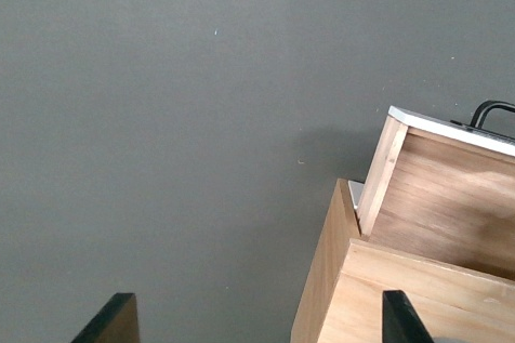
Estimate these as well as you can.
* **the handle @ <492, 104> left/right of gripper:** right
* **gripper advance to level with the handle @ <492, 104>:** 24.2 centimetres
* **gripper-frame up/down to the handle @ <492, 104>:** 9.5 centimetres up
